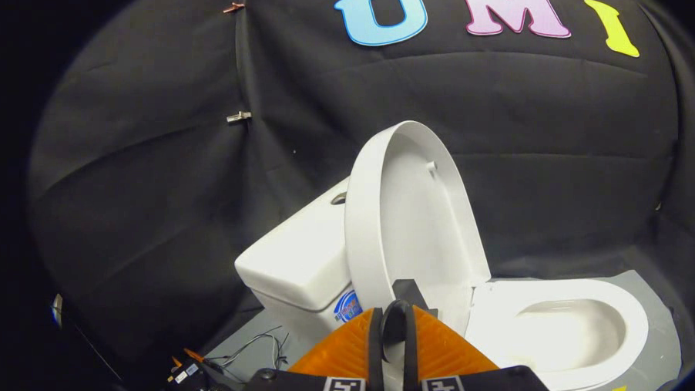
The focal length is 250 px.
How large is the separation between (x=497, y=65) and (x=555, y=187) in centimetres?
46.2

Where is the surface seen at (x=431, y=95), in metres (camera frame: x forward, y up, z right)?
(0.673, 0.350, 0.237)

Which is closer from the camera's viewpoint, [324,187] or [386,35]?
[386,35]

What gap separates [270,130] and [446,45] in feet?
2.548

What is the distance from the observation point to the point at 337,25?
716 millimetres

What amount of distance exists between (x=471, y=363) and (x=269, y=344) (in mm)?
1030

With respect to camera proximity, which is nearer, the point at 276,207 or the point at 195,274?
the point at 195,274

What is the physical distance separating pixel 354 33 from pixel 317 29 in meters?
0.173

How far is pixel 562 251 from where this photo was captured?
63.6 cm

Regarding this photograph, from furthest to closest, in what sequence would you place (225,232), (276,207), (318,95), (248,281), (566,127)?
1. (276,207)
2. (225,232)
3. (318,95)
4. (566,127)
5. (248,281)

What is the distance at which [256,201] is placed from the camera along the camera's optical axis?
1.102 meters

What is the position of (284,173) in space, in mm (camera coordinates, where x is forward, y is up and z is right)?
(1086, 110, -278)

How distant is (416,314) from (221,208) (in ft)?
3.380

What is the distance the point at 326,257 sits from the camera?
0.188 m

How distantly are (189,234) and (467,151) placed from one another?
106.9cm

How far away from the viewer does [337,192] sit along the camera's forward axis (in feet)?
1.109

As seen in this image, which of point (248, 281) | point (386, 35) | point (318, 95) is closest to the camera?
point (248, 281)

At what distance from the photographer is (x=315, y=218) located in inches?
10.55

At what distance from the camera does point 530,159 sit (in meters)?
0.597

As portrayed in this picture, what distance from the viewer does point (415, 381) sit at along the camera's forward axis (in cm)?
6.4

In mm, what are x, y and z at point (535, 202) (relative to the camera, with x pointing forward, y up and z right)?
(636, -16, 588)

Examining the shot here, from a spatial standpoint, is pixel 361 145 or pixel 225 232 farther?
pixel 225 232

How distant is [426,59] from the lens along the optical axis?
0.633m
